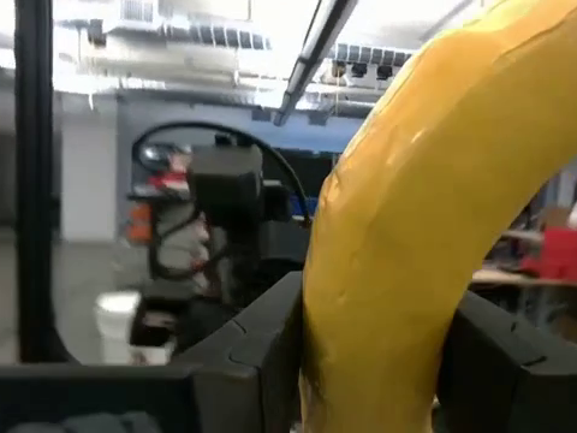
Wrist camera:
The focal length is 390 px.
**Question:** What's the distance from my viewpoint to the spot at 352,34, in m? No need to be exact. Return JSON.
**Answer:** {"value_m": 3.77}

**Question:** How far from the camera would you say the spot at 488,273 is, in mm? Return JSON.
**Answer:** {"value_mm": 2717}

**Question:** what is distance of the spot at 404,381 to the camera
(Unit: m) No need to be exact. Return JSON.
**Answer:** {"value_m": 0.08}

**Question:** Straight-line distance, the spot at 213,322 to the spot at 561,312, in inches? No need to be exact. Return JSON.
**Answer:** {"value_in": 147}

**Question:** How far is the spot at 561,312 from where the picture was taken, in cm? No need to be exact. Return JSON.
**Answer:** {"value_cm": 308}

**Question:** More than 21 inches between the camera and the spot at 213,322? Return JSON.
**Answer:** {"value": false}

